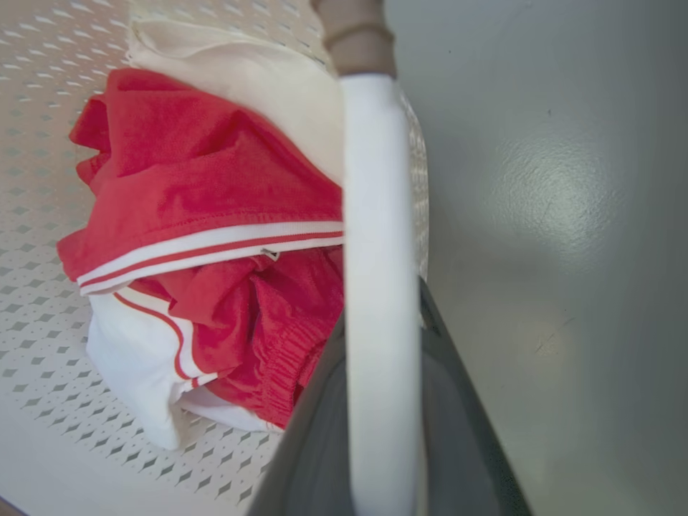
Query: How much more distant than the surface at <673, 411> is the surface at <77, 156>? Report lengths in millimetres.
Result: 64
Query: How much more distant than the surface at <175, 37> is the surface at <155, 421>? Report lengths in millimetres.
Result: 31
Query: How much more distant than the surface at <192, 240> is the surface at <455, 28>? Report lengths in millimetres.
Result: 29
